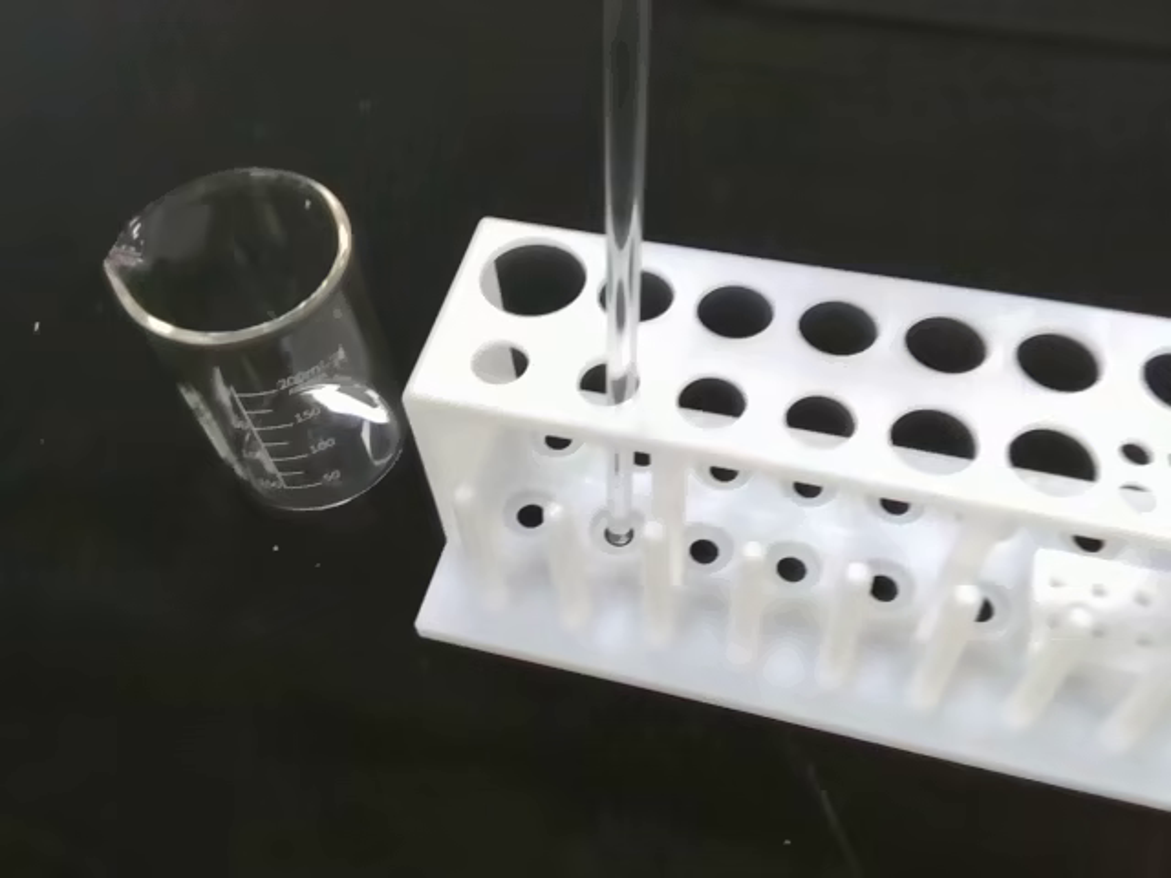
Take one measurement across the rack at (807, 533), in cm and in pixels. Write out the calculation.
True size: about 13.1 cm
Edges: (767, 716), (844, 273)
Apparent size = sqrt((844 - 767)^2 + (716 - 273)^2) = 450 px
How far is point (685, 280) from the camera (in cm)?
31.7
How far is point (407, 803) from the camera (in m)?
0.33
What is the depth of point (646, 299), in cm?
32.9
